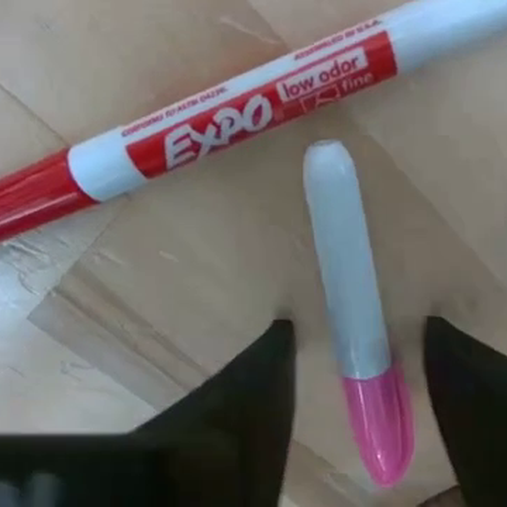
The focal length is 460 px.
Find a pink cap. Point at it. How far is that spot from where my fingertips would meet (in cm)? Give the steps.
Where the fingertips would meet: at (360, 332), depth ≈ 10.9 cm
Pink cap: at (380, 427), depth ≈ 10.6 cm
Forward = object depth - fingertip depth = 10.6 - 10.9 = -0.3 cm
Right of the fingertips ≈ 0.5 cm
Down from the fingertips ≈ 2.1 cm
Distance = sqrt(forward^2 + right^2 + down^2) = sqrt((-0.3)^2 + 0.5^2 + 2.1^2) = 2.2 cm
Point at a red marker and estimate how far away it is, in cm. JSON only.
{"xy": [189, 141], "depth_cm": 7.8}
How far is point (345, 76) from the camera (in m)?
0.073
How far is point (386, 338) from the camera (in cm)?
10.3
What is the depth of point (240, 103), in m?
0.075
